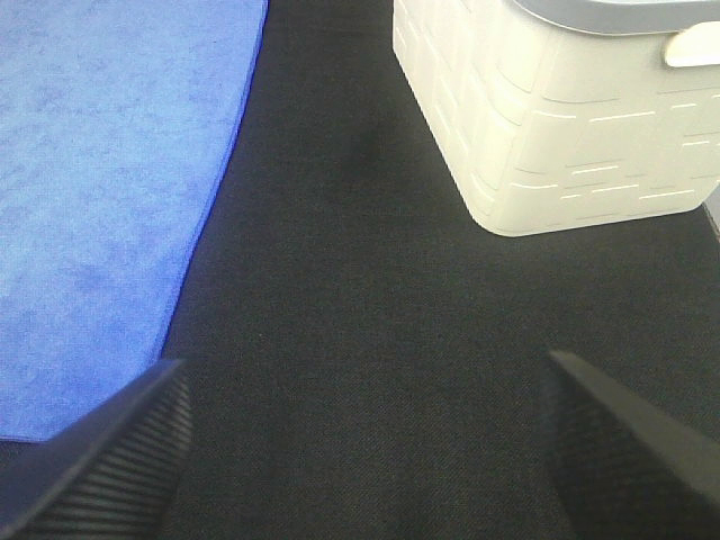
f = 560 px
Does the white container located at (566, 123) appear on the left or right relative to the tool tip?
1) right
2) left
1
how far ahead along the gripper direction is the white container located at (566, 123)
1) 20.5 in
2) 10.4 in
2
